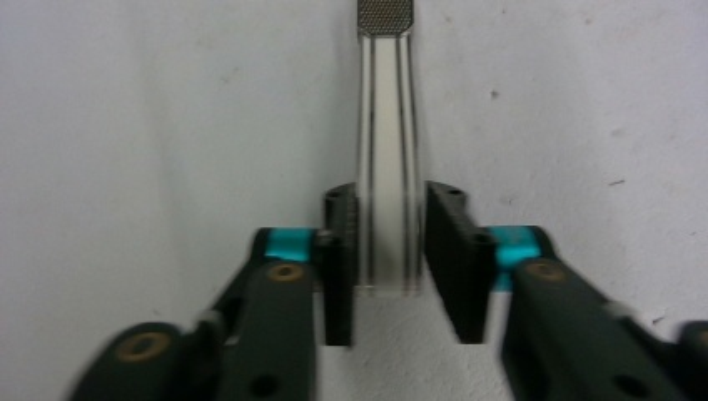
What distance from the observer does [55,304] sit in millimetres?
118

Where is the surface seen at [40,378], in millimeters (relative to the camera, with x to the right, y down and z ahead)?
(-102, 58, 118)

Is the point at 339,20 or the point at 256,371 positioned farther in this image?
the point at 339,20

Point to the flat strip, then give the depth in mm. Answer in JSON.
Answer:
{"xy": [386, 126], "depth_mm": 89}

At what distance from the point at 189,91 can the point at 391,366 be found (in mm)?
108

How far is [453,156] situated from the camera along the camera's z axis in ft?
0.364

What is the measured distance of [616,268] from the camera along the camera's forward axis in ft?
0.353

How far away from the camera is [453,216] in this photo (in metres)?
0.077

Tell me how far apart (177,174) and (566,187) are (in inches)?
4.77

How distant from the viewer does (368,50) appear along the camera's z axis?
3.77 inches

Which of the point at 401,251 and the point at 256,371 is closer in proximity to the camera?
the point at 256,371

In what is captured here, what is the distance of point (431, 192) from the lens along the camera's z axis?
0.283 ft

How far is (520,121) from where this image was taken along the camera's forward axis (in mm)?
110

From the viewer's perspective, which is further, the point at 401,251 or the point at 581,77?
the point at 581,77

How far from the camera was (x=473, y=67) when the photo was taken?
0.365 feet

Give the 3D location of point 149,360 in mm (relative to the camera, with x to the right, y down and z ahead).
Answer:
(-28, 22, 49)

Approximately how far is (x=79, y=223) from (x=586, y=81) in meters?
0.167

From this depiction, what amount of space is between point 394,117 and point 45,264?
0.123 metres
